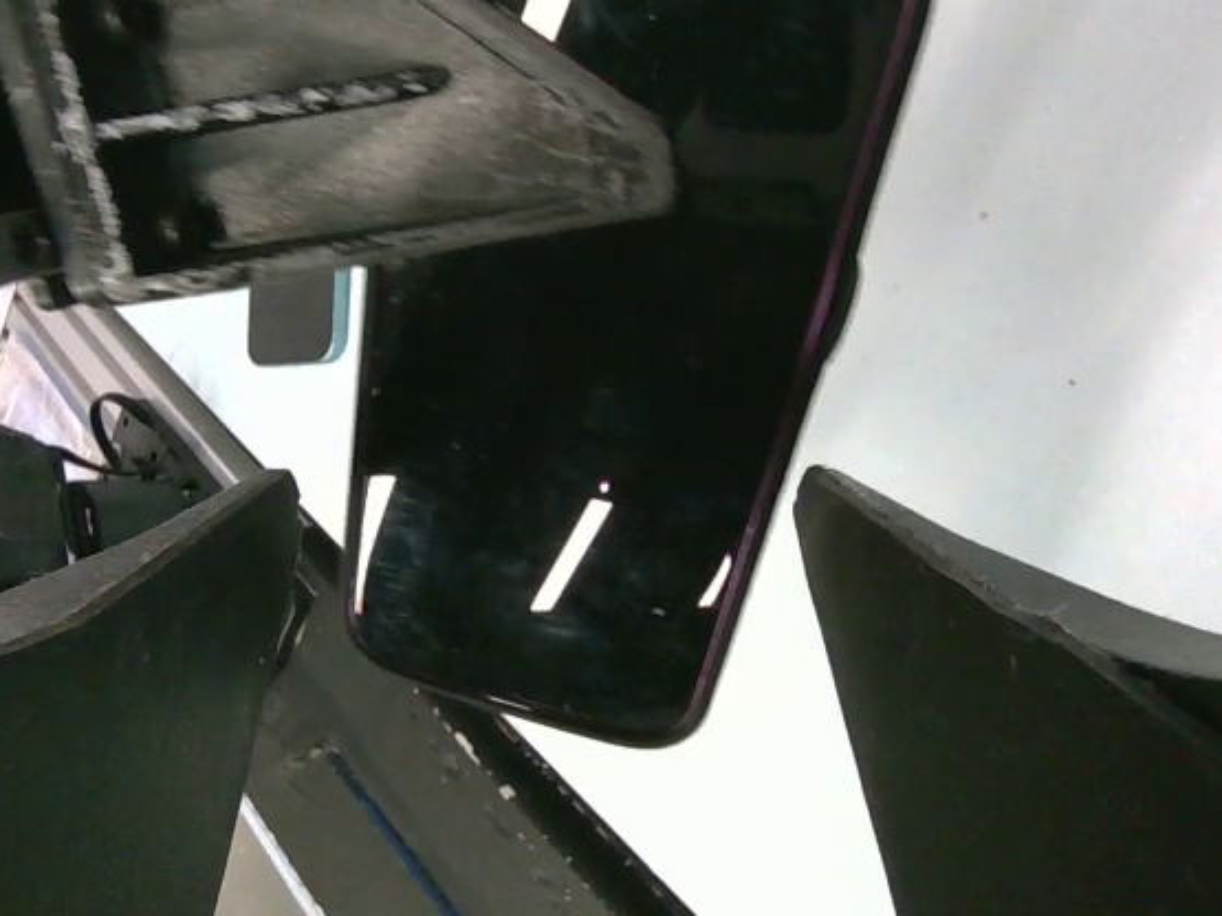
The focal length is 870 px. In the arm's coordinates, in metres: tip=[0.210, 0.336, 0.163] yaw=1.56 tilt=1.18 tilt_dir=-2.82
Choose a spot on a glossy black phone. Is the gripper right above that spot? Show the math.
Glossy black phone: at (584, 399)
Spot straight below the gripper: (549, 479)
Offset right in the image ≈ 0.009 m
Offset up in the image ≈ 0.012 m
Image right, in the arm's axes = (cos(yaw), sin(yaw)) = (cos(1.56), sin(1.56)) = (0.011, 1.000)
Image up, in the arm's axes = (-sin(yaw), cos(yaw)) = (-1.000, 0.011)
Move = offset right · image right + offset up · image up = 0.009 · (0.011, 1.000) + 0.012 · (-1.000, 0.011) = (-0.012, 0.009) m
Goal = tip + move = (0.210, 0.336) + (-0.012, 0.009) = (0.198, 0.345) m
Length of the move = √((-0.012)² + 0.009²) = 0.015 m
Lined up (within 0.02 m)? 0.015 < 0.02, so yes
